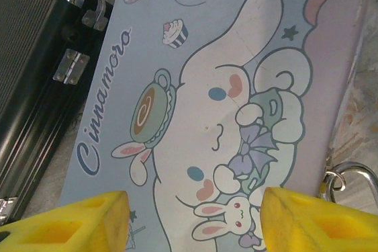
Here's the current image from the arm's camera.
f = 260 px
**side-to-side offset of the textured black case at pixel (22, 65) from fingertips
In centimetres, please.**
It's 14.5cm left.

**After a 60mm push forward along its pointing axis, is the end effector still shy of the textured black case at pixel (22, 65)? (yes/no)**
Yes.

